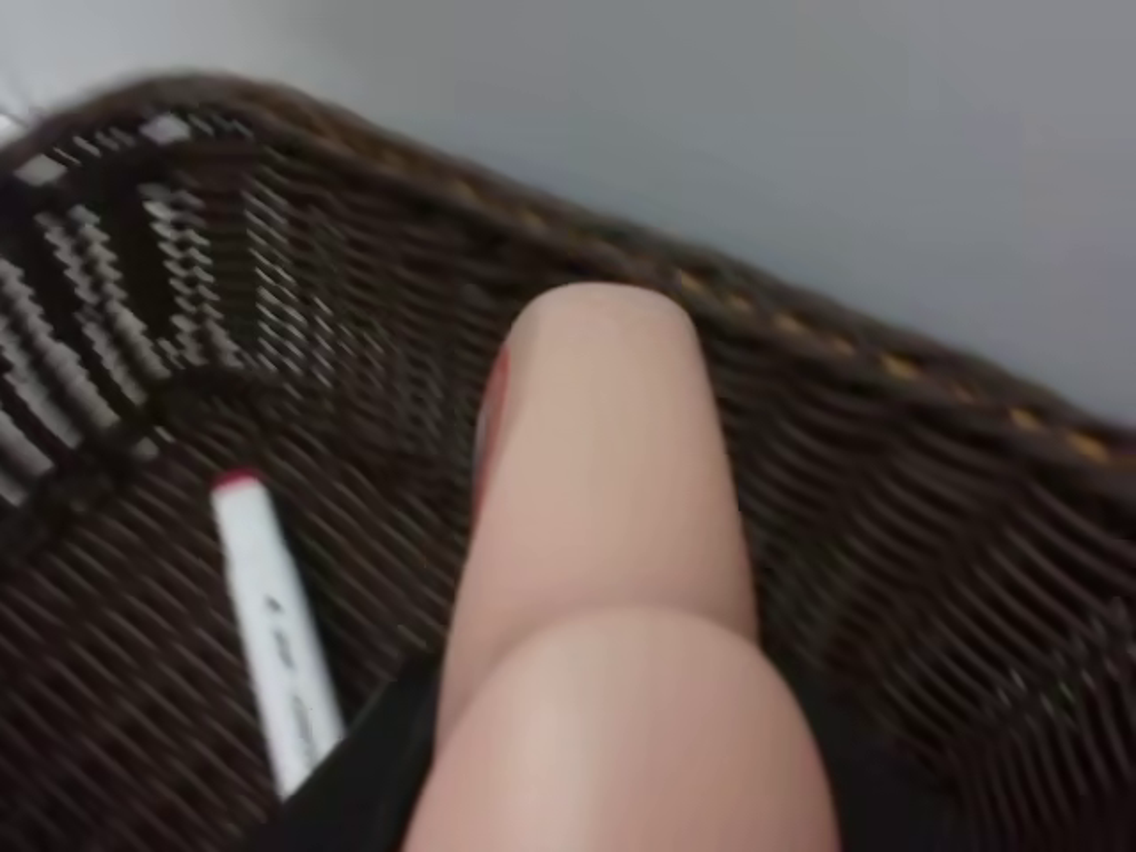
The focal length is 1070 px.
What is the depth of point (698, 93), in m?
0.21
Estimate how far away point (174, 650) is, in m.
0.26
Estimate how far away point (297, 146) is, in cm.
25.5
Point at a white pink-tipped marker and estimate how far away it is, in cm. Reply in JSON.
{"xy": [274, 631], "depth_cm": 24.8}
